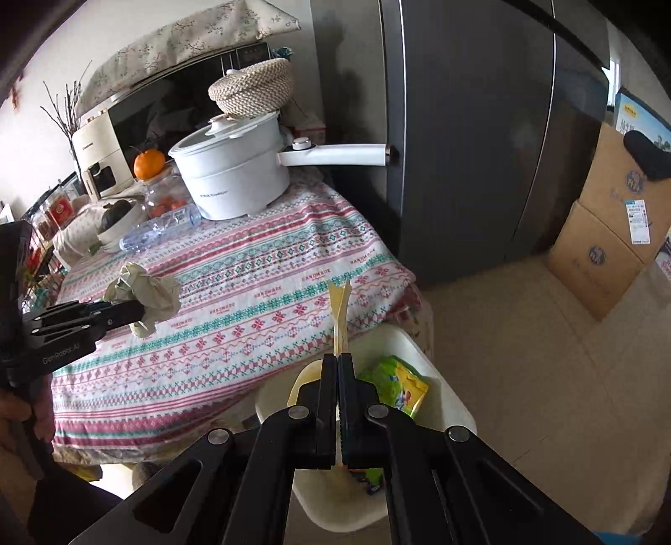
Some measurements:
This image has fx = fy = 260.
1. Given point (523,405) and the patterned cloth at (260,268), return the one closer to the camera.
The patterned cloth at (260,268)
2. Tell me whether the bowl at (123,224) is closer to the camera than the bin at (444,390).
No
3. Checking: how far is the green snack bag at (396,387) from my camera right now in cm?
36.0 cm
4. Depth of the dark fridge at (482,138) from the viewer in cm?
37.6 cm
5. Let me know the depth of point (338,184). Report lengths in cm.
85.6 cm
